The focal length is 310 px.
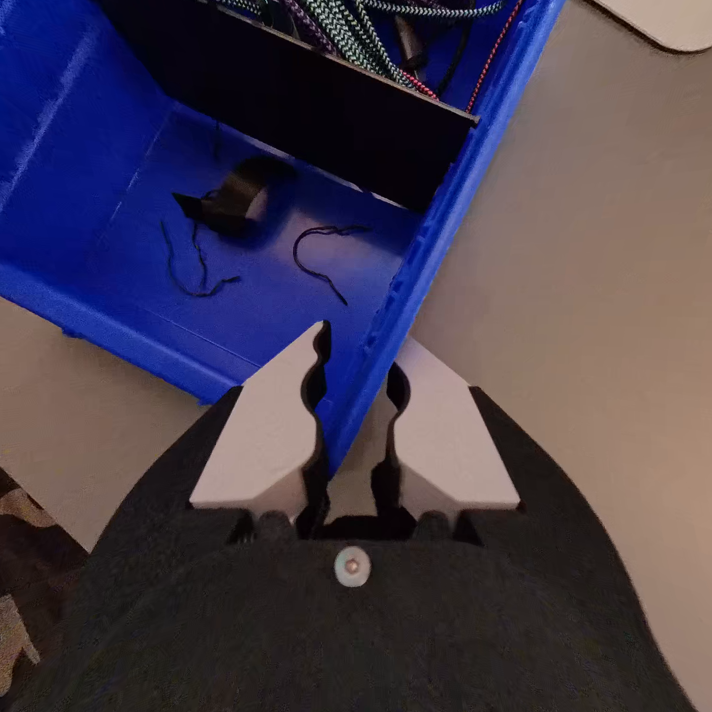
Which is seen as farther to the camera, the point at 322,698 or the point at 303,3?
the point at 303,3

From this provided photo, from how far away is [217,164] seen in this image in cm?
19.8

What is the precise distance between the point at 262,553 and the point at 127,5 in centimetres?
23.1

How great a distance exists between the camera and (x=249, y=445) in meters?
0.074

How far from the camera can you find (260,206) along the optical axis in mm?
194

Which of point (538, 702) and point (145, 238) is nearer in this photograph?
point (538, 702)

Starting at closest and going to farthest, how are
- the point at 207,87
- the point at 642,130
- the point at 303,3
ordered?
the point at 303,3 < the point at 207,87 < the point at 642,130

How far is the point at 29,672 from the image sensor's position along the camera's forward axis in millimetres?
215

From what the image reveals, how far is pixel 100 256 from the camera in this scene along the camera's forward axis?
198 mm

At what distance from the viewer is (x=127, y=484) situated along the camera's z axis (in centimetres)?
19.3

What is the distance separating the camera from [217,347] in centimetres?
19.1

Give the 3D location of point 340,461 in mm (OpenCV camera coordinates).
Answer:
(-6, 37, 108)

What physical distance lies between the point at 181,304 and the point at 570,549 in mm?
215

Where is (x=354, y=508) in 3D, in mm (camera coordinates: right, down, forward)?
(-1, 91, 185)

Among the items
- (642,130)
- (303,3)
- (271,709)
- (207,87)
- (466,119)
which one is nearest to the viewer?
(271,709)

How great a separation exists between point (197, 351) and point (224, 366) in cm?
2.0

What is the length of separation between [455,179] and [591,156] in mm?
151

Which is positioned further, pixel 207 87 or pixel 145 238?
pixel 145 238

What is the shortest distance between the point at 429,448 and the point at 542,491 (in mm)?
24

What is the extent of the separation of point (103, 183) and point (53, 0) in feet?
0.252

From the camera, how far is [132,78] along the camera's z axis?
0.178 metres

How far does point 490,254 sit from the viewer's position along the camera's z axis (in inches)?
7.49

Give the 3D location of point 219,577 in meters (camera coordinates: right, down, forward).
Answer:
(-0.021, 0.034, 0.048)
